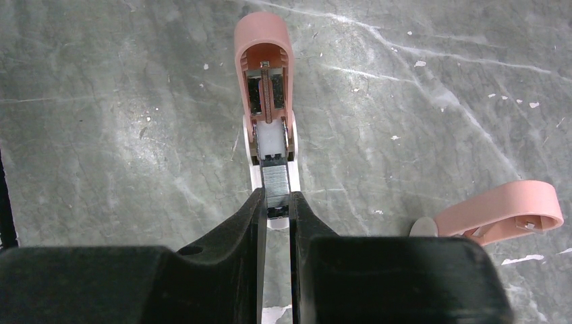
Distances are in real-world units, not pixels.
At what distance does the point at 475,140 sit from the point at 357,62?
0.09m

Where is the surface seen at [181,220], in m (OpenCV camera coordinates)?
(-0.064, 0.035, 0.171)

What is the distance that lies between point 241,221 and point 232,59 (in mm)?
109

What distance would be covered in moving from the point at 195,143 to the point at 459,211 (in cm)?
14.8

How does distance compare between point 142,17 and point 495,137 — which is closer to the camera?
point 142,17

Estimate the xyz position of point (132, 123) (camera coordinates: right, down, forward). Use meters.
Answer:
(-0.091, -0.021, 0.166)

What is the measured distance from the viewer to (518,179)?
190mm

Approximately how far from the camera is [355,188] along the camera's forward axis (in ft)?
0.59

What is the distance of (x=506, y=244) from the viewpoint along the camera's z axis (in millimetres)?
191

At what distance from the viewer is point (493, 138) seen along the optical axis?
0.616ft

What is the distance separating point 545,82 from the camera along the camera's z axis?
190 mm

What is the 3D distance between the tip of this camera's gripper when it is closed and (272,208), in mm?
8

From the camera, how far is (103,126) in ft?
0.54

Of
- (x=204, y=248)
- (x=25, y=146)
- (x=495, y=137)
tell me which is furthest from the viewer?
(x=495, y=137)

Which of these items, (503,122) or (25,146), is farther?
(503,122)

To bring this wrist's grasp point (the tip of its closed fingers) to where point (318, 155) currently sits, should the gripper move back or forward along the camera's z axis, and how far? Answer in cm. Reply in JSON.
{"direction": "forward", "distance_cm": 2.8}

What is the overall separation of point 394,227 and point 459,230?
0.04 meters

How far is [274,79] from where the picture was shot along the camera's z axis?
123 millimetres

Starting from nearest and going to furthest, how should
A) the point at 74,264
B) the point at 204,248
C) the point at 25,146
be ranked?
the point at 74,264 → the point at 204,248 → the point at 25,146

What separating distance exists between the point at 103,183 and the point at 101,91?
0.172 ft

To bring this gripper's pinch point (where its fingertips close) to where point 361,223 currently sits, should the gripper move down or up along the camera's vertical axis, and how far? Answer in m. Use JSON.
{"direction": "down", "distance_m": 0.020}

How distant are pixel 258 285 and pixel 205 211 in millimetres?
83

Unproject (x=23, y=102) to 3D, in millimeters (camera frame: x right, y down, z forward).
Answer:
(-149, -32, 161)

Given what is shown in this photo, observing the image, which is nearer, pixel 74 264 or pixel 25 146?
pixel 74 264

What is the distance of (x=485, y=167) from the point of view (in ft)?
0.62

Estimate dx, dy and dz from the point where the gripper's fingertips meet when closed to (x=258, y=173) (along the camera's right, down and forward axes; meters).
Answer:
(-0.013, -0.011, 0.014)

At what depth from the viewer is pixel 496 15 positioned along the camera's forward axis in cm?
18.5
